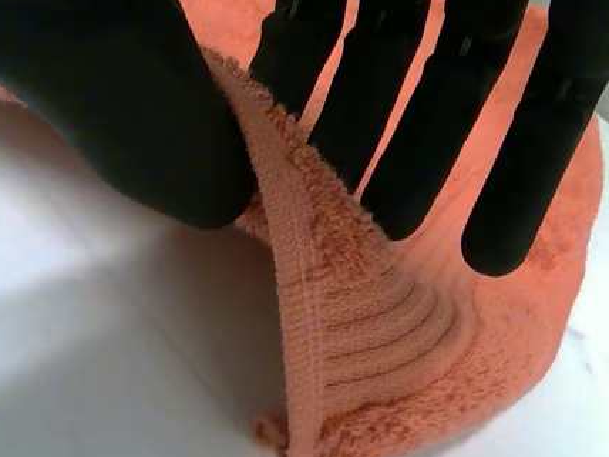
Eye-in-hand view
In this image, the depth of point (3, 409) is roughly 117 millimetres.
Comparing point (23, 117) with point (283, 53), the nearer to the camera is point (283, 53).
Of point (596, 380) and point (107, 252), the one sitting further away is point (596, 380).
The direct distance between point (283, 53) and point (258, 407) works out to 87 millimetres.
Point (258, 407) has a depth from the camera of 141 millimetres.
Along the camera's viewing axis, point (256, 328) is 154 millimetres out.
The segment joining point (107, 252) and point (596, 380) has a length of 192 millimetres.
